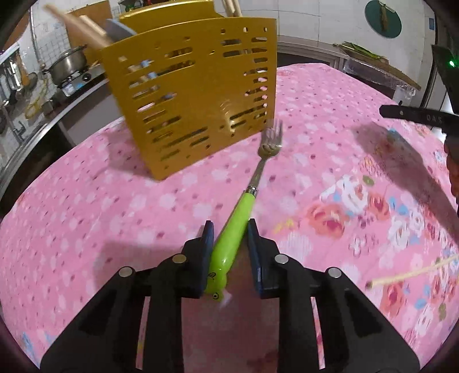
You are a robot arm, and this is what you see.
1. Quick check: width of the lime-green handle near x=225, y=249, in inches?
roughly 0.6 inches
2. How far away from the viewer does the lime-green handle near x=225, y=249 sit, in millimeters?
roughly 106 millimeters
